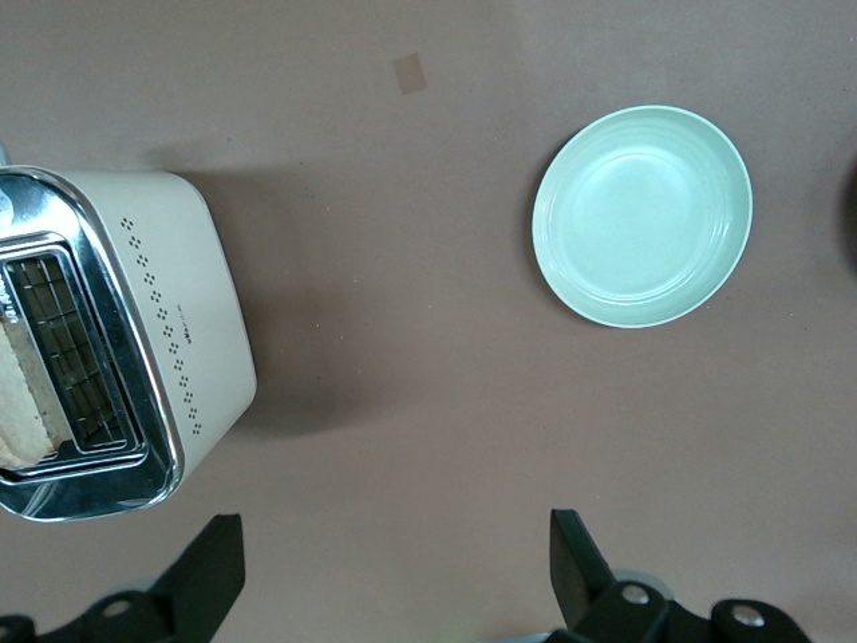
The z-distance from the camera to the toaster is 13.6 inches.
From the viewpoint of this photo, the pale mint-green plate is 19.1 inches away.
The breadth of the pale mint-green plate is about 7.8 inches.
